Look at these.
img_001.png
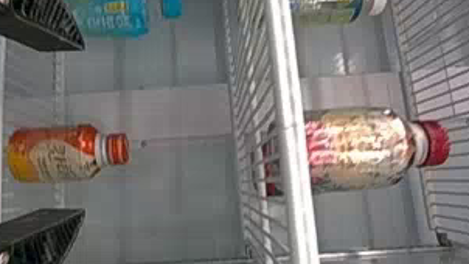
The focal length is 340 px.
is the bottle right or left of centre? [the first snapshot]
Left

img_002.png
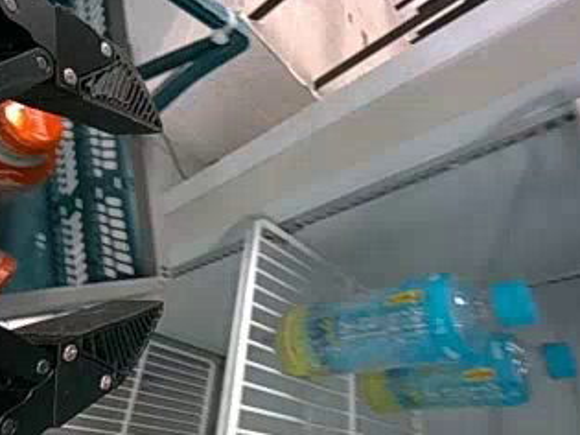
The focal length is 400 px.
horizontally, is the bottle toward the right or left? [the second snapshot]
Right

